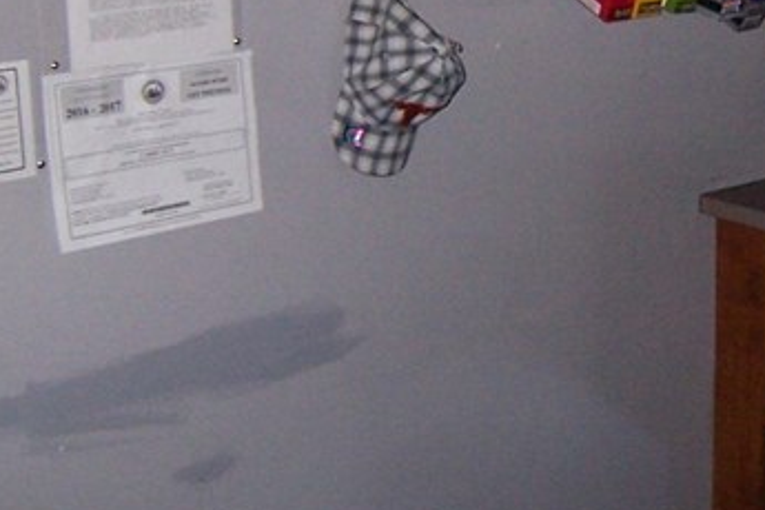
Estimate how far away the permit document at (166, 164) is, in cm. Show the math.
Opposite edges: (48, 166), (259, 138)
True span: about 27.2 cm
Span in pixels = sqrt((259 - 48)^2 + (166 - 138)^2) = 213 px
Focal length: about 1510 px
Distance = focal length * true span / span in pixels = 1510 * 27.2 / 213 = 192.8 cm
